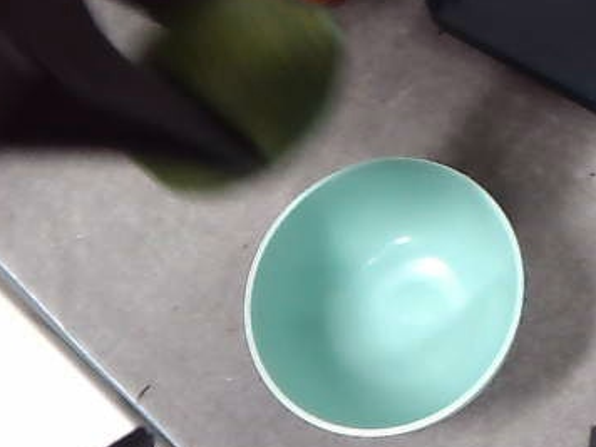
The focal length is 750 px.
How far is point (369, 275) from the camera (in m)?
0.367
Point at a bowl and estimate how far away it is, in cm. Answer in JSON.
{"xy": [384, 293], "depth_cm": 36.4}
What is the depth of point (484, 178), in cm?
37.2
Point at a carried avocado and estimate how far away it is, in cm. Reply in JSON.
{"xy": [241, 81], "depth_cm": 19.2}
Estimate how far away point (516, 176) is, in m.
0.367
